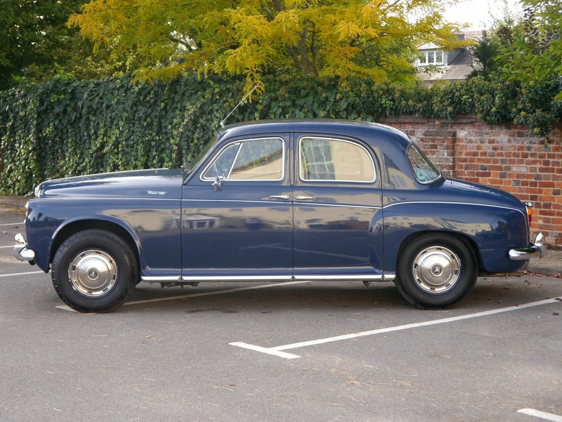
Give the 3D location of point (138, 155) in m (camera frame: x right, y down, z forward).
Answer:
(-2.92, -1.14, 15.83)

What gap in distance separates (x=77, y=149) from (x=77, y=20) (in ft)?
13.4

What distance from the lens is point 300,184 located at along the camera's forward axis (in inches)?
294

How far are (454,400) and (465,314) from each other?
261 cm

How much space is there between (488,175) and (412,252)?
4.53 m

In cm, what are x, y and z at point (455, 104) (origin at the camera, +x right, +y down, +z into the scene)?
(263, -161, 1162)

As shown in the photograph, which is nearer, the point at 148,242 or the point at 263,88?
the point at 148,242

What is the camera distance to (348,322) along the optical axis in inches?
280

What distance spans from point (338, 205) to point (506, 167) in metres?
4.83

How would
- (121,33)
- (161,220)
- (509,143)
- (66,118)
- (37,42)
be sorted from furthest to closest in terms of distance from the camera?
(37,42)
(66,118)
(121,33)
(509,143)
(161,220)

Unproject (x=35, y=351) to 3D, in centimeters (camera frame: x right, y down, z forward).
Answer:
(-194, 112, 612)

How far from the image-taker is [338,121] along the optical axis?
7.87m

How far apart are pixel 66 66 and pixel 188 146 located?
1266 cm

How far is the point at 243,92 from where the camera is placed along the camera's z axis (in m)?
13.5

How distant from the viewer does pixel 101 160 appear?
17031mm

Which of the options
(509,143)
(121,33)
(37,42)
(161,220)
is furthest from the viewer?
(37,42)

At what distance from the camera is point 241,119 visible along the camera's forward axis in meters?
13.9

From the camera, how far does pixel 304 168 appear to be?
7520 millimetres

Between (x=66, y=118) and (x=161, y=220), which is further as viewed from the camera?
(x=66, y=118)

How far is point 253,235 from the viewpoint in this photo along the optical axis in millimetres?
7363

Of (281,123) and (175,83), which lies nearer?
(281,123)

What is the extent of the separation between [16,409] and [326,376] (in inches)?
81.4

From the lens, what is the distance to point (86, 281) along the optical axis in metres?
7.40
